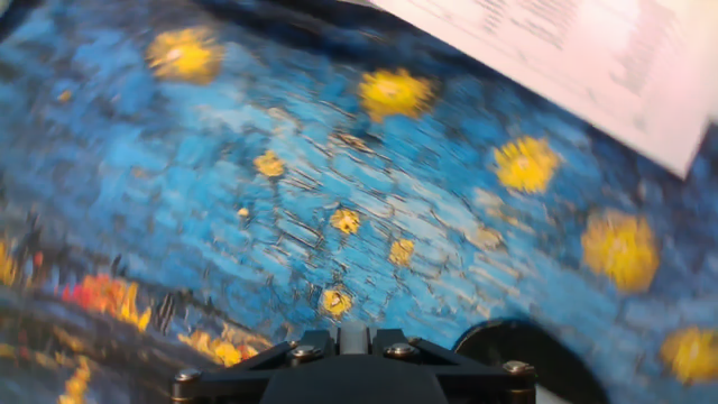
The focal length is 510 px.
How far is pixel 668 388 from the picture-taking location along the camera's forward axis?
1.417 feet

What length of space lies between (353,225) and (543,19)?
0.734ft

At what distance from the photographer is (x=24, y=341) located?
47.3 cm

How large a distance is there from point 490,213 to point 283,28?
0.757 feet

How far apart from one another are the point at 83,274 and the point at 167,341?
0.097 meters

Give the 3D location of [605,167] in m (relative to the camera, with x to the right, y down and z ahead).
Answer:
(0.198, -0.024, 0.415)

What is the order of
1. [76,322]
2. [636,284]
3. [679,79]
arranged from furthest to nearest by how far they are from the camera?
1. [76,322]
2. [636,284]
3. [679,79]

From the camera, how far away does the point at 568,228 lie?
42.3 cm

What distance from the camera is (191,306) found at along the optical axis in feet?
1.496

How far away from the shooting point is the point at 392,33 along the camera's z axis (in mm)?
411

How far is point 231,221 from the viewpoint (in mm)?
444

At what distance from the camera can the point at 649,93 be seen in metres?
0.400

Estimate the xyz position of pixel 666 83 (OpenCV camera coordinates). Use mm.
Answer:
(239, -89, 399)

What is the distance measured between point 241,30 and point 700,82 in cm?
36.9

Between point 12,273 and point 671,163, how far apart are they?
577 millimetres

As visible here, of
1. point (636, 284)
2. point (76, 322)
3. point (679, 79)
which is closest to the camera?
point (679, 79)

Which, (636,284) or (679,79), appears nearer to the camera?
(679,79)

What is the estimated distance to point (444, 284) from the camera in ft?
1.430

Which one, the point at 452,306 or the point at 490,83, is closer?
the point at 490,83

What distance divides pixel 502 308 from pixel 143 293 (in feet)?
1.042

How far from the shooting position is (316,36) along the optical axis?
0.416 m

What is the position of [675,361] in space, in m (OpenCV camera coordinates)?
(0.264, 0.139, 0.429)

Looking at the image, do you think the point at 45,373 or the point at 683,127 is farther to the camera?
the point at 45,373
